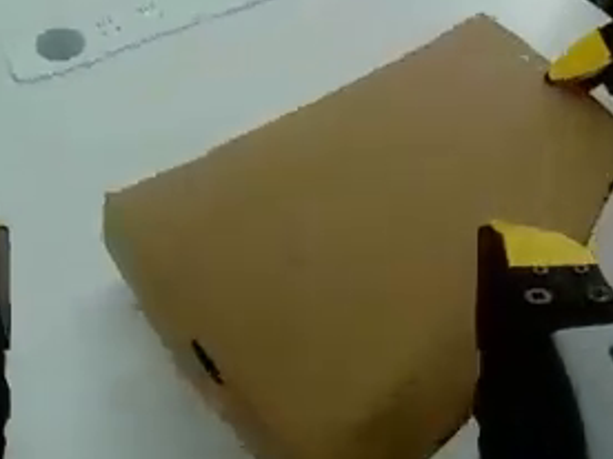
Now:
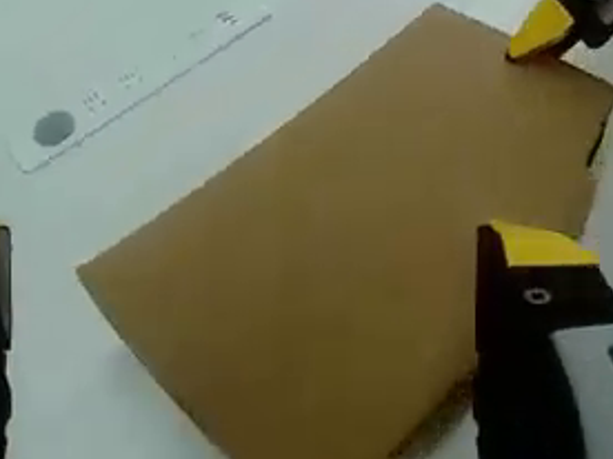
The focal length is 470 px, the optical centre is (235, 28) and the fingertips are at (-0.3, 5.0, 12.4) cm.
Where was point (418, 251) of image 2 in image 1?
[429, 250]
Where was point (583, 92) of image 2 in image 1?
[599, 131]
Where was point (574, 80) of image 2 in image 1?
[595, 118]
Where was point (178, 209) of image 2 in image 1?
[204, 162]
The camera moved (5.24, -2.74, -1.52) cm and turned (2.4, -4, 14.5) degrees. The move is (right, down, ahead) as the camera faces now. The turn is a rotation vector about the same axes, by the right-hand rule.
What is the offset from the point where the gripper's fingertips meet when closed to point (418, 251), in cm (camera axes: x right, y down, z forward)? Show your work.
In image 1: (429, 250)
Lens distortion: too large to triangulate
Depth ≈ 18.0 cm
Right of the camera ≈ 8.1 cm
Down from the camera ≈ 9.9 cm
From the fingertips = (right, down, depth) - fingertips = (8.1, 9.9, 18.0) - (-0.3, 5.0, 12.4) = (8.4, 4.9, 5.6) cm
Between the fingers? no
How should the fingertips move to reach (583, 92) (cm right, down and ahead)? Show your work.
In image 1: (599, 131)
Lens distortion: too large to triangulate
Depth ≈ 23.5 cm
Right of the camera ≈ 21.9 cm
Down from the camera ≈ 4.0 cm
From the fingertips = (right, down, depth) - fingertips = (21.9, 4.0, 23.5) - (-0.3, 5.0, 12.4) = (22.2, -1.0, 11.1) cm
Between the fingers? no
